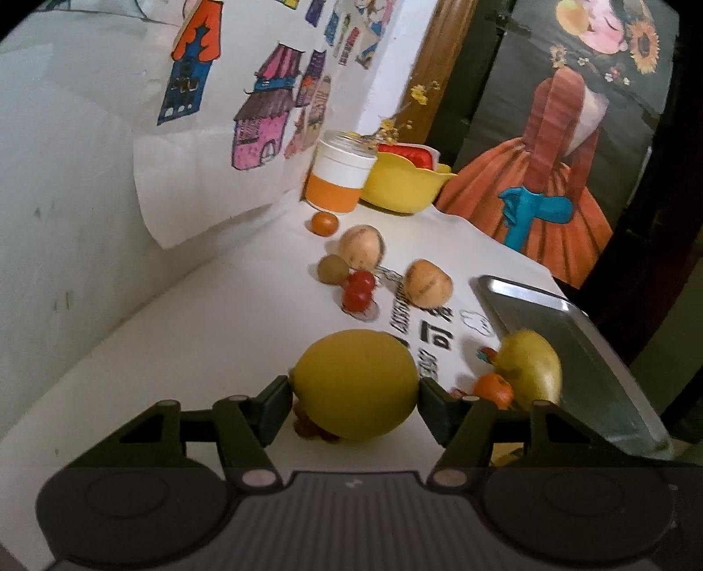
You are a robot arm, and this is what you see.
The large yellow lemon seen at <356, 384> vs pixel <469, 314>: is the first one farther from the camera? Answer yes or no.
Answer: no
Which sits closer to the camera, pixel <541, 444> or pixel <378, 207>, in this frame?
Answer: pixel <541, 444>
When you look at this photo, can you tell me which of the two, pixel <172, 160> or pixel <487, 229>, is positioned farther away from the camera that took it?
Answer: pixel <487, 229>
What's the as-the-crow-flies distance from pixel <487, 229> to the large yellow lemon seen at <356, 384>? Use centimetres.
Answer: approx. 91.1 centimeters
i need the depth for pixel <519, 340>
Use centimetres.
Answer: approx. 22.5 centimeters
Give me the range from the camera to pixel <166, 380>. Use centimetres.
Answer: approx. 15.2 centimeters
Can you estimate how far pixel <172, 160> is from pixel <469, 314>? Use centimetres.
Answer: approx. 30.7 centimeters
